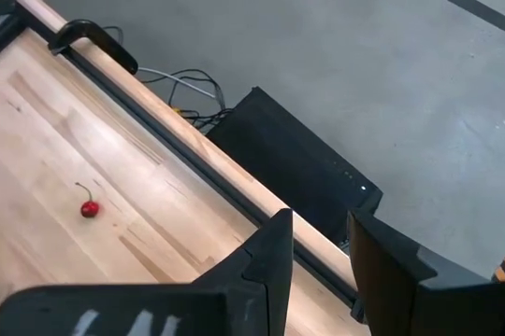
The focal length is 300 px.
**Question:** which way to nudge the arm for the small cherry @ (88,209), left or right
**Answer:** left

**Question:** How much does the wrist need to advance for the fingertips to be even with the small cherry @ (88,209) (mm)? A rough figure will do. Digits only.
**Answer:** 280

